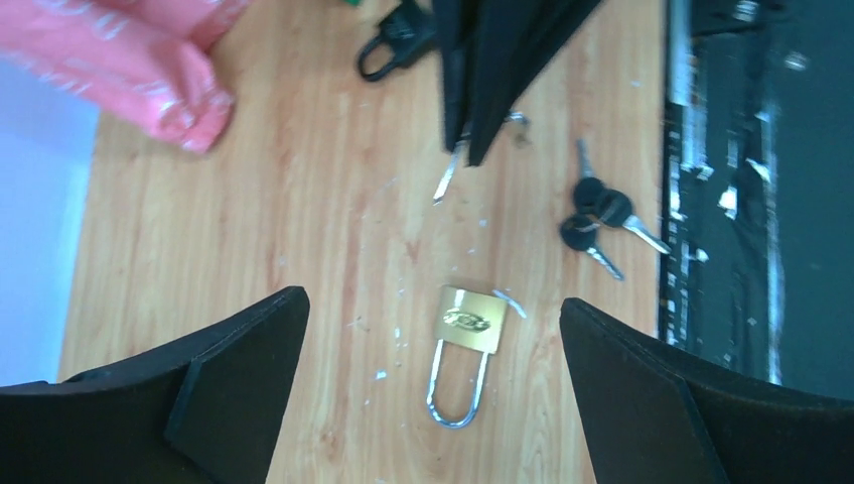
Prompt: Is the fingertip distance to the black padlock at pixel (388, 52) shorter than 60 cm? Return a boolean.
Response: True

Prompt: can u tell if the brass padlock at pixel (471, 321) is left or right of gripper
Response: The answer is right.

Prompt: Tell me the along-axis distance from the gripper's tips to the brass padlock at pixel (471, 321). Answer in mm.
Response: Still 101 mm.

